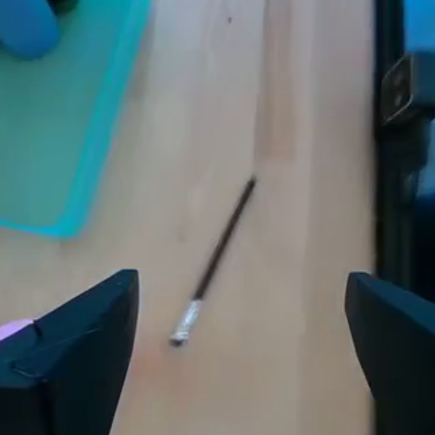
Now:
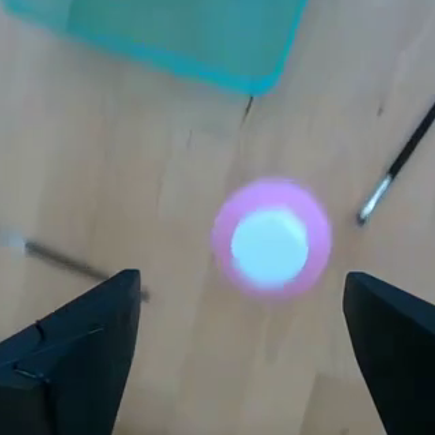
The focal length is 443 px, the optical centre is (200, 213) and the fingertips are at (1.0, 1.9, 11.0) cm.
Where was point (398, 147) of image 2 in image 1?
[202, 272]
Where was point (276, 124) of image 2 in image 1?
[88, 260]
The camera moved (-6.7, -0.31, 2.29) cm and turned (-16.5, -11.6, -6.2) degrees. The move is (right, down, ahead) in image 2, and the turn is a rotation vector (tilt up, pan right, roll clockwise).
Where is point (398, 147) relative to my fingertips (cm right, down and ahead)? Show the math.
Match in image 1: (202, 272)
Lens distortion: small
With the camera's turn undone = (202, 272) rotated by (16.5, 11.6, 6.2) degrees = (294, 148)
Disparity in x = 294 - 398 = -104 px
Pixels from centre = 294 - 200 = 94 px
Depth = (focal length * move right - pixels from centre * move ahead) / disparity = (443 * (-6.7) - 94 * 2.29) / (-104) = (-2968.1 - 215.26) / (-104) = -3183.36 / (-104) = 30.6 cm
Right of the camera = (x - centre x) * depth / focal length = (398 - 200) * 30.6 / 443 = 13.7 cm
Down from the camera = (y - centre y) * depth / focal length = (147 - 213) * 30.6 / 443 = -4.6 cm
Offset = (right, down, depth) - fingertips = (13.7, -4.6, 30.6) - (1.0, 1.9, 11.0) = (12.7, -6.5, 19.6) cm
Between the fingers? no
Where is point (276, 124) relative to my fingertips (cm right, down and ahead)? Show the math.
Match in image 1: (88, 260)
Lens distortion: small
With the camera's turn undone = (88, 260) rotated by (16.5, 11.6, 6.2) degrees = (182, 124)
Disparity in x = 182 - 276 = -94 px
Pixels from centre = 182 - 200 = -18 px
Depth = (focal length * move right - pixels from centre * move ahead) / disparity = (443 * (-6.7) - (-18) * 2.29) / (-94) = (-2968.1 - (-41.22)) / (-94) = -2926.88 / (-94) = 31.1 cm
Right of the camera = (x - centre x) * depth / focal length = (276 - 200) * 31.1 / 443 = 5.3 cm
Down from the camera = (y - centre y) * depth / focal length = (124 - 213) * 31.1 / 443 = -6.2 cm
Offset = (right, down, depth) - fingertips = (5.3, -6.2, 31.1) - (1.0, 1.9, 11.0) = (4.3, -8.1, 20.1) cm
Between the fingers? no
